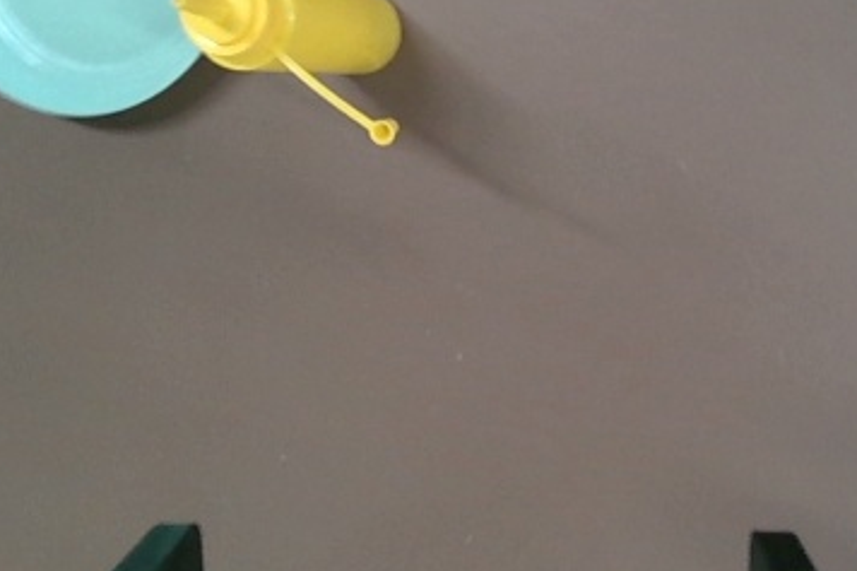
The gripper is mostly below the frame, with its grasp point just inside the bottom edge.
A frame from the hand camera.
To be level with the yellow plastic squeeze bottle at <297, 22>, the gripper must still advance 256mm.
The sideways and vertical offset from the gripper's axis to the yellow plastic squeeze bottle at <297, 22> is 94mm left and 113mm up.
